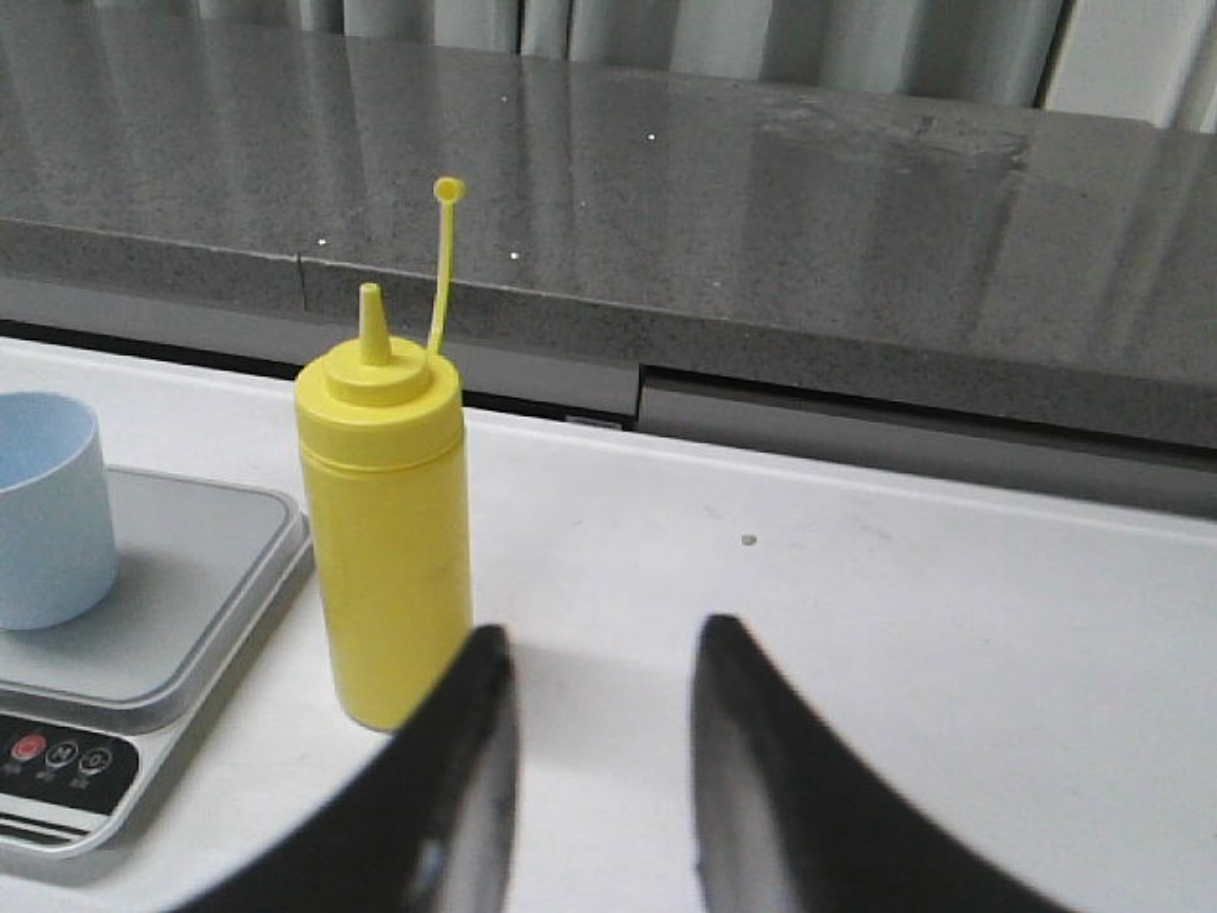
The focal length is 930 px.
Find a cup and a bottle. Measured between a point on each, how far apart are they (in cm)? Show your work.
Cup: at (57, 527), depth ≈ 37.7 cm
Bottle: at (377, 400), depth ≈ 32.8 cm
Offset in the image plane ≈ 14.7 cm
Depth offset = 37.7 - 32.8 = 4.9 cm
Straight-line distance = √(offset in the image plane² + depth offset²) = √(14.7² + 4.9²) = 15.5 cm
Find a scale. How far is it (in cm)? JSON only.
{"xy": [103, 689], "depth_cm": 37.8}
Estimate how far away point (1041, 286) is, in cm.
62.4
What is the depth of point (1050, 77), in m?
1.016
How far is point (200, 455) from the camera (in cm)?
57.4
